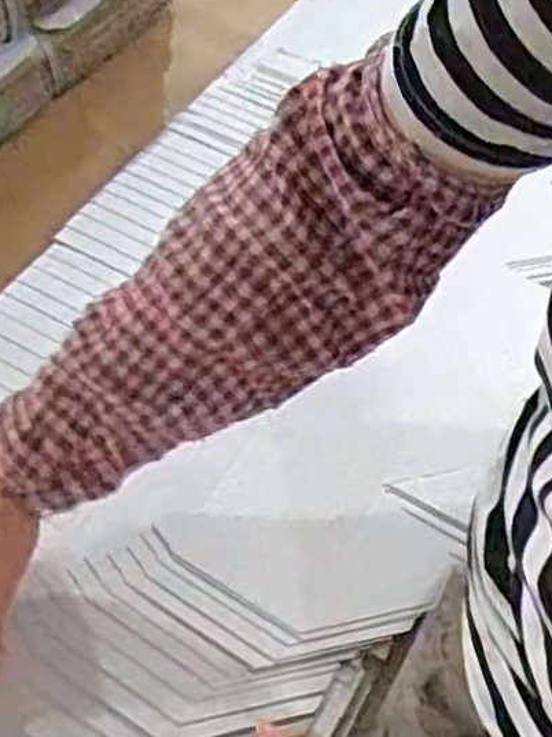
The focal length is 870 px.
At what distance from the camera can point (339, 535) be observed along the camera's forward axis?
1.792 feet

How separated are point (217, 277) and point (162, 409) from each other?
7.3 centimetres

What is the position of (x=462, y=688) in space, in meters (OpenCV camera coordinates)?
(0.261, 0.447, 1.219)

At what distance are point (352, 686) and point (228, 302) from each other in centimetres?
24.0

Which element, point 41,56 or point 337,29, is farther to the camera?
point 337,29

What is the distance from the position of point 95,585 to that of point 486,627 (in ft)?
0.727

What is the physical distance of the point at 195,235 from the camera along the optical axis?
0.417 metres

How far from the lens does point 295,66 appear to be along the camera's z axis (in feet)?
2.825

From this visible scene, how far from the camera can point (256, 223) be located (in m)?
0.404

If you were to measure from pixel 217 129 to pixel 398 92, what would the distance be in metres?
0.487

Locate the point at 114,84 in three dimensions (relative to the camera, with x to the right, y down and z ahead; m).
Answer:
(-0.158, -0.279, 0.848)

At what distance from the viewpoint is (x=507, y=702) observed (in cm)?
38.9

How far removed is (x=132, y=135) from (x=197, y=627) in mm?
528

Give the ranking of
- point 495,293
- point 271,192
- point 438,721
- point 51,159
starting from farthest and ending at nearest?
point 438,721, point 51,159, point 495,293, point 271,192

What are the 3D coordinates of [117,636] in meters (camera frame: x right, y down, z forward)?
(-0.088, 0.148, 0.486)

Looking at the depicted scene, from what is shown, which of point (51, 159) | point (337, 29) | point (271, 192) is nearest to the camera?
point (271, 192)

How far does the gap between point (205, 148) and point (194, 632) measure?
45.6 centimetres

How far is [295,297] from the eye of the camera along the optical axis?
412 millimetres

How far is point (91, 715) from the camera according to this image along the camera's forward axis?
460 mm

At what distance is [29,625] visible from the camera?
48.2cm

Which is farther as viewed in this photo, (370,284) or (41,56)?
(41,56)

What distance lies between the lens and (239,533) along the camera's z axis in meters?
0.535
